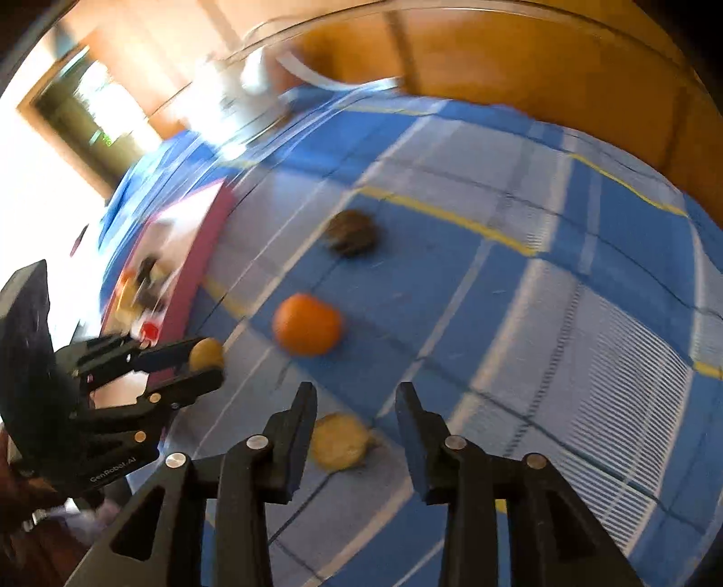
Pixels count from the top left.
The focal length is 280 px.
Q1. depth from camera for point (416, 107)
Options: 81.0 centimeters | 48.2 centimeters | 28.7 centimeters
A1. 28.7 centimeters

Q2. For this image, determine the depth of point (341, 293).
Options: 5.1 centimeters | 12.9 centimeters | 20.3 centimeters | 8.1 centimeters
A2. 20.3 centimeters

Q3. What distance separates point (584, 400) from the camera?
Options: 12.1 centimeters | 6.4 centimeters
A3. 12.1 centimeters

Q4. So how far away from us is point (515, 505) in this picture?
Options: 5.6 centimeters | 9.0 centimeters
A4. 5.6 centimeters

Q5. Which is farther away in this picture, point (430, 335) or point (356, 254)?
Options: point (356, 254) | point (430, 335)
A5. point (356, 254)

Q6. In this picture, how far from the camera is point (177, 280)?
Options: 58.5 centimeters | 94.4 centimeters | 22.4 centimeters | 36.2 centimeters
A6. 22.4 centimeters

